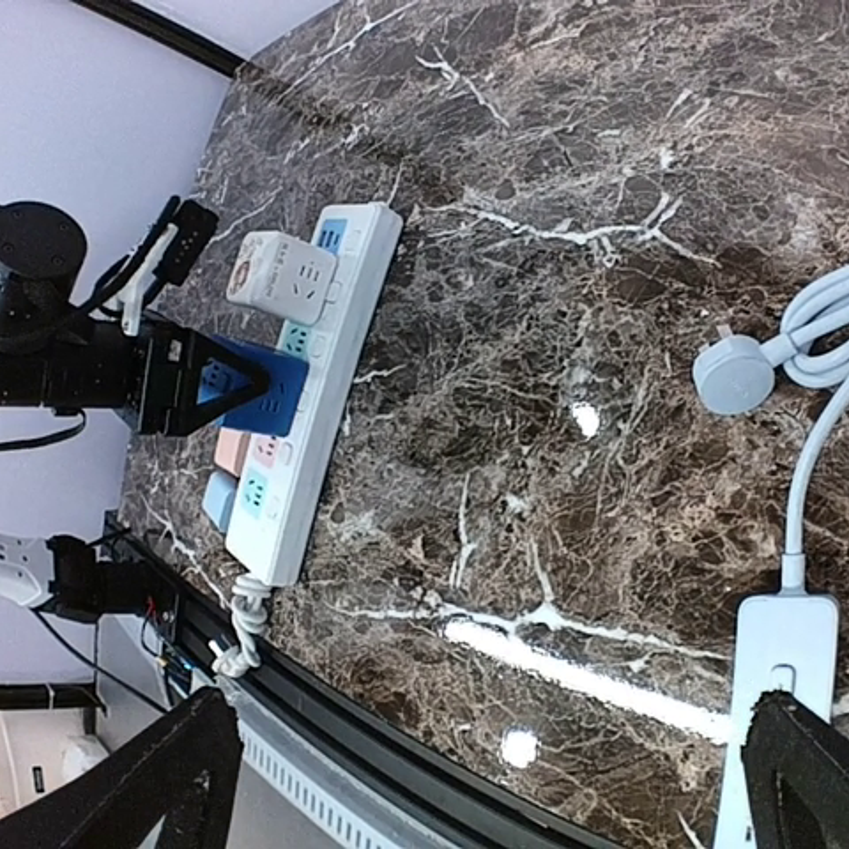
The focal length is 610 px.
Q: Looking at the wrist camera feed, what's the up/down separation between the white adapter @ [283, 275] and the gripper's pointing line, in metres?
A: Up: 0.011 m
Q: Left or right of the claw is the plug @ [734, 379]?
A: Right
Q: How far past the fingertips, in the pointing direction, is the plug @ [734, 379], in metres?
A: About 0.176 m
Q: How much left-right adjustment before the fingers are lined up with the white adapter @ [283, 275], in metres?
A: Left: 0.148 m
